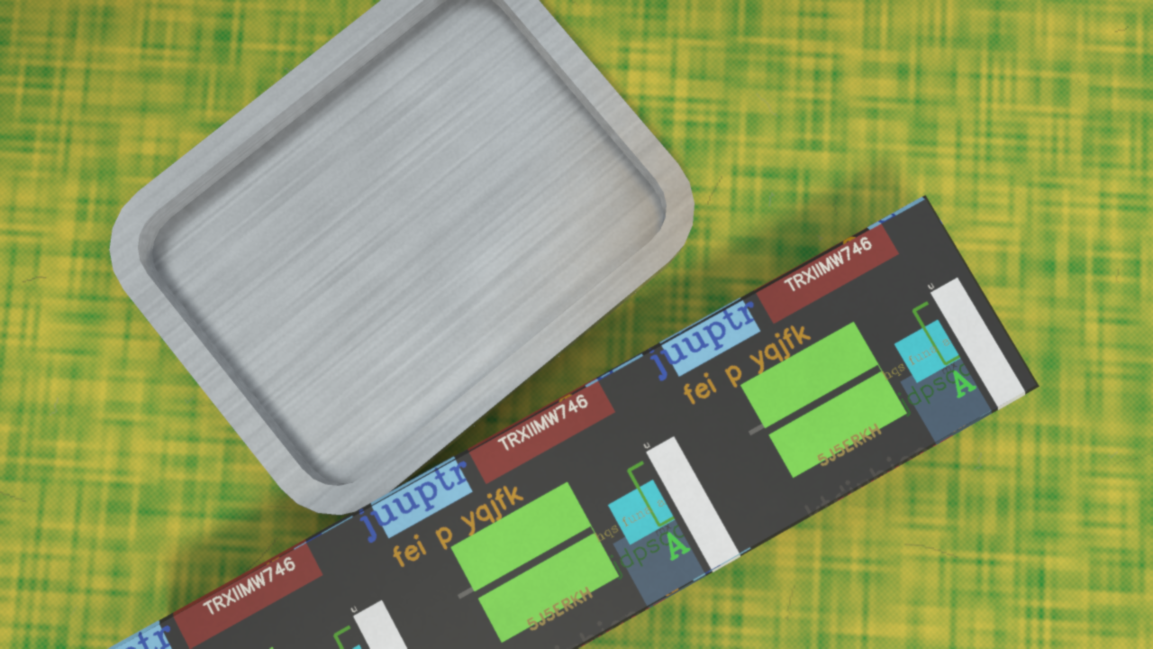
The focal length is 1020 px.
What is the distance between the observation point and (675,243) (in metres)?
0.244

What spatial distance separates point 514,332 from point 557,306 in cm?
1.2

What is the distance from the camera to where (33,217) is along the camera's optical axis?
257 mm

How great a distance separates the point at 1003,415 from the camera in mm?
252

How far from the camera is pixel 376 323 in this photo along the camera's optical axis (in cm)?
25.1

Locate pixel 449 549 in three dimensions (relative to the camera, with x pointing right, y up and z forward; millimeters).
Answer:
(-27, -47, 213)

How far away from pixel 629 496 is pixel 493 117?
10.2cm

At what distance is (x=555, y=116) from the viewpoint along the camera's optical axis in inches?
10.08

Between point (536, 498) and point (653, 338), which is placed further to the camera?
point (653, 338)

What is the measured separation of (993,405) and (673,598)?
0.287 ft

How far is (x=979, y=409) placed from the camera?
0.710ft

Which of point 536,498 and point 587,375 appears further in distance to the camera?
point 587,375

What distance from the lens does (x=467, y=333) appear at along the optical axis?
251mm

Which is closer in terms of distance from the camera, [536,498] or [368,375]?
[536,498]

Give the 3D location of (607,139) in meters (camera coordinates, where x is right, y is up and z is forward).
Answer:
(0.008, 0.046, 0.256)

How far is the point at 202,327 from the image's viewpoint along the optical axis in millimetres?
251

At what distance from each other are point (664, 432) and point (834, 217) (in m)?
0.079

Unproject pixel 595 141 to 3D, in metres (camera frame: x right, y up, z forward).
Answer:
(0.005, 0.046, 0.255)

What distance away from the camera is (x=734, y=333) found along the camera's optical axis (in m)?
0.218

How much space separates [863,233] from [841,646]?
0.331 ft

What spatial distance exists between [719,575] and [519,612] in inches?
2.32
